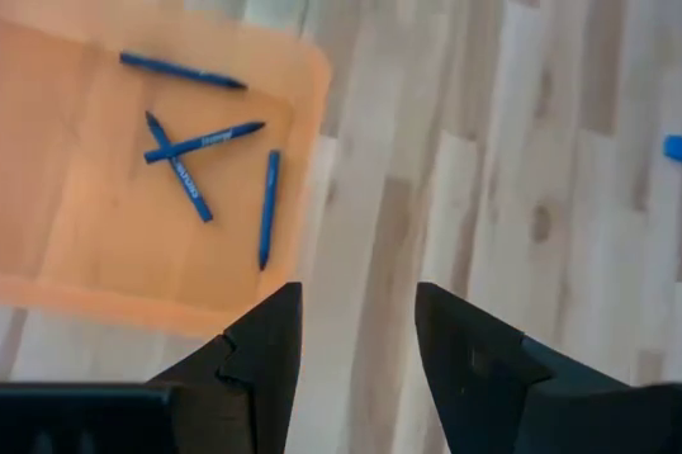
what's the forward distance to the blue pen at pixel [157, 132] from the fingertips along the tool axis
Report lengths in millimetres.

Looks like 197 millimetres.

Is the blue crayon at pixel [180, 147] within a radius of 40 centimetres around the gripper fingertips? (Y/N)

Y

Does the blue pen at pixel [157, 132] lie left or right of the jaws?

Hmm, left.

